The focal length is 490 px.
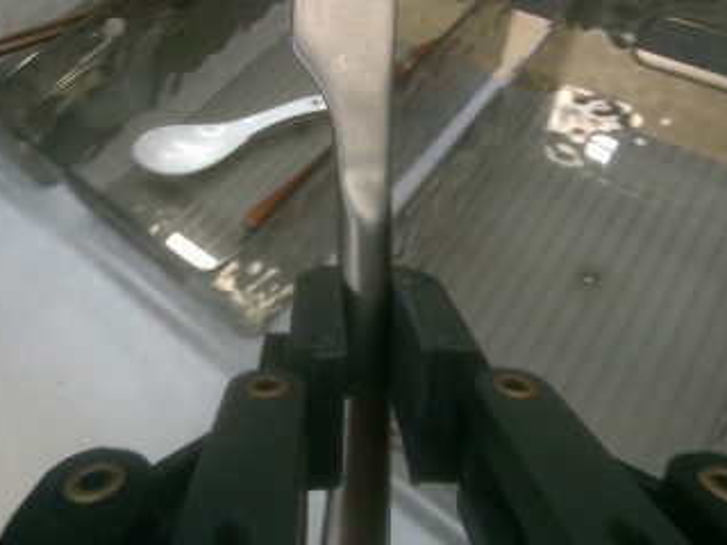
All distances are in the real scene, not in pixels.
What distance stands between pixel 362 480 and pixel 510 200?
0.232 m

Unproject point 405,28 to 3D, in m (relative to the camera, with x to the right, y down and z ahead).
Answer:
(0.030, -0.176, 0.359)

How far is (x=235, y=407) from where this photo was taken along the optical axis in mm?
62

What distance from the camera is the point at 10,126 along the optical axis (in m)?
0.264

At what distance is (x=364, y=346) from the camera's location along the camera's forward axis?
0.089 metres

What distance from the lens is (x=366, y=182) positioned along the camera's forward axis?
8.7 cm

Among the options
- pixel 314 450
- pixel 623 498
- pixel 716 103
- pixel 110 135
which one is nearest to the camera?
pixel 623 498

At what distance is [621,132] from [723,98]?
0.049 metres

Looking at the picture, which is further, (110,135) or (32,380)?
(110,135)

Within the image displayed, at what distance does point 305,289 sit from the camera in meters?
0.087

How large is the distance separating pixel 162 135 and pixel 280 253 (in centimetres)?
13.7

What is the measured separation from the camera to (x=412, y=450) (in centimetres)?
7.7

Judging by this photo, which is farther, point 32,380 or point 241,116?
point 241,116

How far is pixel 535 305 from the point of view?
0.853 feet

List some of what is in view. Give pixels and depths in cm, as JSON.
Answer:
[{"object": "metal knife", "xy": [353, 137], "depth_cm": 8.8}]

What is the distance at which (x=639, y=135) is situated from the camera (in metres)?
0.310

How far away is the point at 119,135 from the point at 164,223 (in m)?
0.087

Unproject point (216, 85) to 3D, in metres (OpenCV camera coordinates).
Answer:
(-0.106, -0.135, 0.346)
